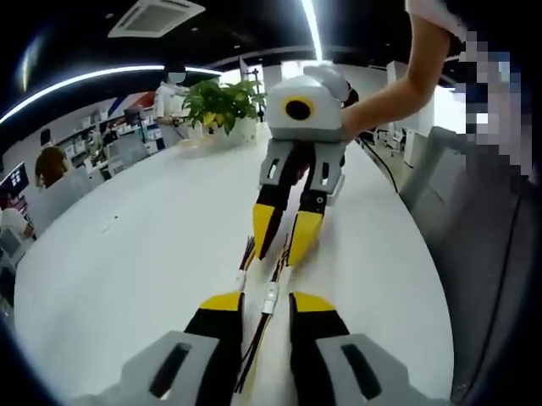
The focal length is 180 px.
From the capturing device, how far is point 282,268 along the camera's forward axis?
0.186 metres

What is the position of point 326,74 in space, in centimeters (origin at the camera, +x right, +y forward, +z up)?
(5.7, 13.6, 13.6)

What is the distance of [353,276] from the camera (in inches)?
6.50

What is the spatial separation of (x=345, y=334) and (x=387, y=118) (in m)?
0.301

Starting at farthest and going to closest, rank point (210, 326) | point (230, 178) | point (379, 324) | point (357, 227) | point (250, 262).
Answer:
1. point (230, 178)
2. point (357, 227)
3. point (250, 262)
4. point (379, 324)
5. point (210, 326)

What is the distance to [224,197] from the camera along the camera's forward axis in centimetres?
33.7

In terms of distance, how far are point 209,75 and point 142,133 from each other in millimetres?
2770

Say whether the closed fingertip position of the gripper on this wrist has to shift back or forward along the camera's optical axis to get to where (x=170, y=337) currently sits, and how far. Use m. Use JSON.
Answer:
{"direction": "back", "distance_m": 0.074}

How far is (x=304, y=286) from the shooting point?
0.164 m

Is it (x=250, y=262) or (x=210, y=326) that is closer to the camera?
(x=210, y=326)

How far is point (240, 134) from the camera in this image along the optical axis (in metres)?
0.686

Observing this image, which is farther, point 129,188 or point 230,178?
point 129,188

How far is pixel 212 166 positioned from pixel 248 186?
8.65 inches

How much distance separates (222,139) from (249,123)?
12.8cm

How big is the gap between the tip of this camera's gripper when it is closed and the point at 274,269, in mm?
64

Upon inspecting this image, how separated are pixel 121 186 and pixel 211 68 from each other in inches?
228.09

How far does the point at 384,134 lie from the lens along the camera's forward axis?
3.674 metres

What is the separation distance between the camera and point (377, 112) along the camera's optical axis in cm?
21.2

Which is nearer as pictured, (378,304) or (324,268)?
(378,304)

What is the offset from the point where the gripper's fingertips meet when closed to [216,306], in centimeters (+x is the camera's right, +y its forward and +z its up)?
(-2.8, -3.8, -0.4)

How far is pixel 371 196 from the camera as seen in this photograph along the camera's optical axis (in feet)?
0.991

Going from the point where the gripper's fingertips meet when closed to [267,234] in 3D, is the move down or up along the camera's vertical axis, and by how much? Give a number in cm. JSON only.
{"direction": "up", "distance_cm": 2.8}

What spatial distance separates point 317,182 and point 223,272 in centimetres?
13.7

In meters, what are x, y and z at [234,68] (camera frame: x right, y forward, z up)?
(-1.098, 4.108, 4.320)

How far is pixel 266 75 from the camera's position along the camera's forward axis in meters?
4.158

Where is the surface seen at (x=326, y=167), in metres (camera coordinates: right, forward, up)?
(0.056, 0.170, 0.042)

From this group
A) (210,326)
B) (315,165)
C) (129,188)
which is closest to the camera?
(210,326)
